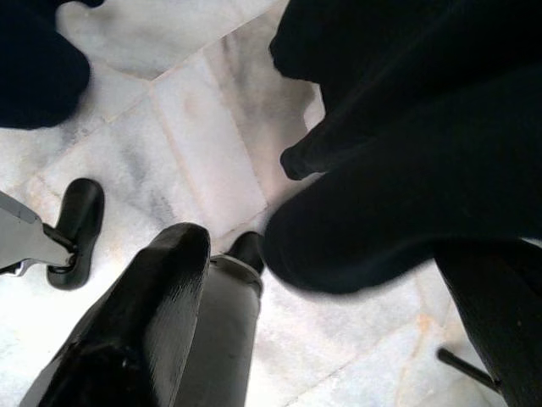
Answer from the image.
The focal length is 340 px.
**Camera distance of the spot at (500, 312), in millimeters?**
Around 69 mm.

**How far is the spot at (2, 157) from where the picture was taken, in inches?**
The camera is 23.6 in from the spot at (2, 157).

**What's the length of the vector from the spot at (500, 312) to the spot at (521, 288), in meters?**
I get 0.007 m.

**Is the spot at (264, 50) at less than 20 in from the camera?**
no

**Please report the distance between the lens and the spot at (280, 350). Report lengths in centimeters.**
It's 63.2 cm away.

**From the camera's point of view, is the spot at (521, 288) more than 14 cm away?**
no

